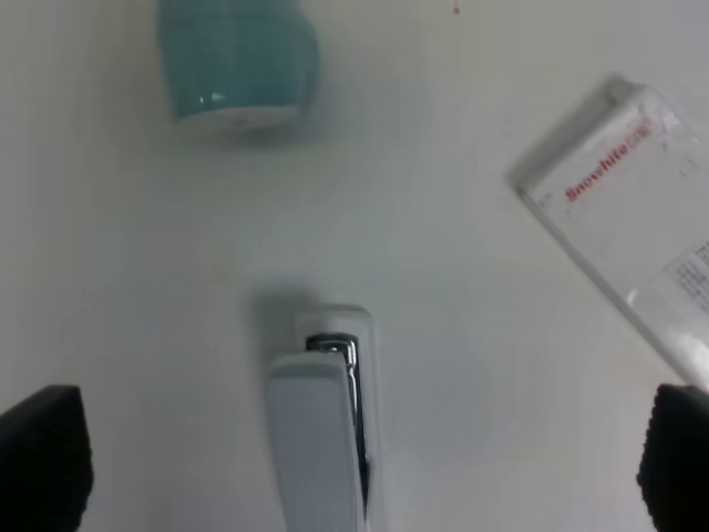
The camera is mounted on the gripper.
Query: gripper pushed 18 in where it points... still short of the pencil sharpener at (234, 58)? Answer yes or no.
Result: No
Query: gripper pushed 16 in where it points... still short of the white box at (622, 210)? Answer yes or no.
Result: No
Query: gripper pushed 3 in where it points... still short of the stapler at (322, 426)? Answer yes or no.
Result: Yes
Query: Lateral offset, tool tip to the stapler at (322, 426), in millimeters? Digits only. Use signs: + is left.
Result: 13
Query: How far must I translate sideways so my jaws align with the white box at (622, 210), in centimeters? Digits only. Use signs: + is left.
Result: -12.9
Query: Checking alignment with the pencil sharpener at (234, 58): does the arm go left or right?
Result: left
